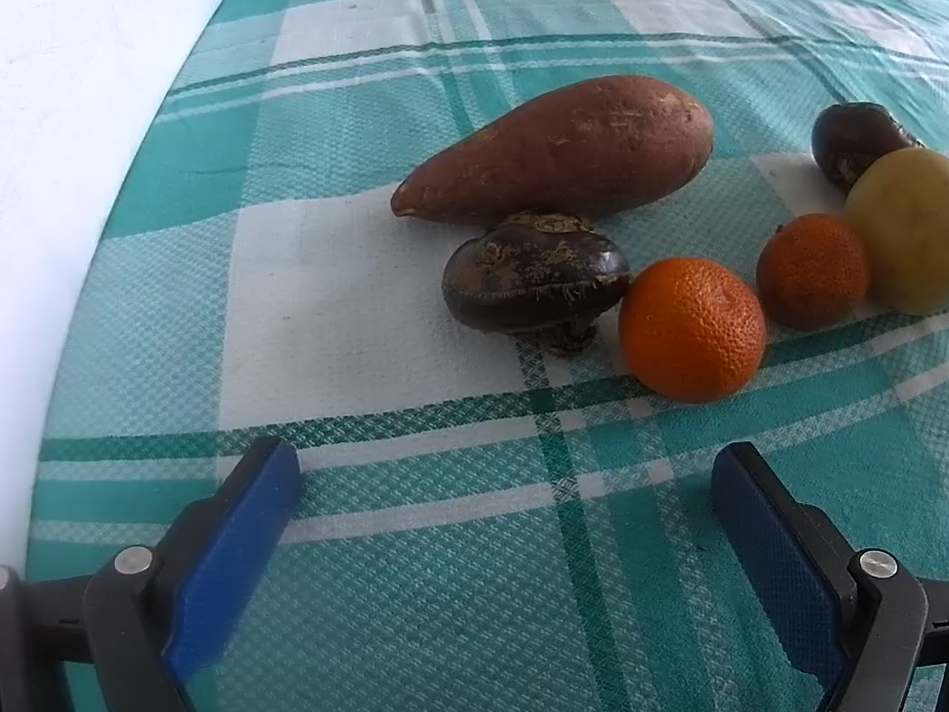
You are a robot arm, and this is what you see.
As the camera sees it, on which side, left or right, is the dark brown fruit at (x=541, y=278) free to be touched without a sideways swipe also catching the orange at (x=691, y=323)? left
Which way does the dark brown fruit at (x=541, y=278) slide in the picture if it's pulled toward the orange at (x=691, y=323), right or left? right
